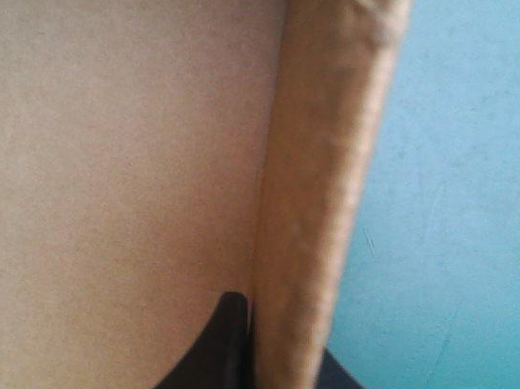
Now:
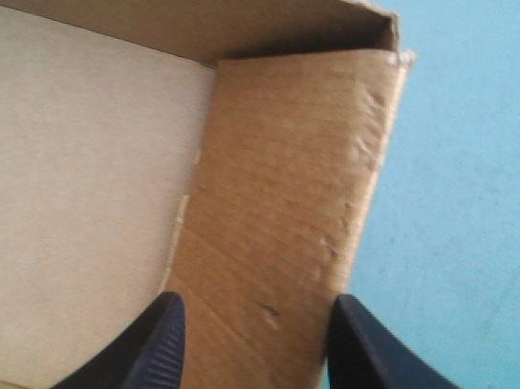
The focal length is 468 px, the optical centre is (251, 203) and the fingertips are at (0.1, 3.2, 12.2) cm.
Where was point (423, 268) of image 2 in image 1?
[442, 184]
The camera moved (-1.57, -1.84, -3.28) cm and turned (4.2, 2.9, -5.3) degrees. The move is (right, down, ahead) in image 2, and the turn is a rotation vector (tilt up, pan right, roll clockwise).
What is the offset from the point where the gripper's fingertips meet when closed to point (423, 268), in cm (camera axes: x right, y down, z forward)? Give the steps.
Same point in image 1: (442, 184)
Lens distortion: small
Corrected for the turn = (442, 184) rotated by (-4.2, -2.9, 5.3) degrees = (414, 235)
Shift in y = 235 − 268 = -33 px
Pixels from centre = 235 − 203 = 32 px
Depth = (focal length × move down − pixels from centre × move ahead) ÷ shift = (468 × (-1.84) − 32 × (-3.28)) ÷ (-33) = (-861.12 − (-104.96)) ÷ (-33) = -756.16 ÷ (-33) = 22.9 cm
Right of the camera = (x − centre x) × depth ÷ focal length = (423 − 251) × 22.9 ÷ 468 = 8.4 cm
Down from the camera = (y − centre y) × depth ÷ focal length = (268 − 203) × 22.9 ÷ 468 = 3.2 cm
Offset = (right, down, depth) − fingertips = (8.4, 3.2, 22.9) − (0.1, 3.2, 12.2) = (8.3, 0.0, 10.7) cm
Between the fingers? no
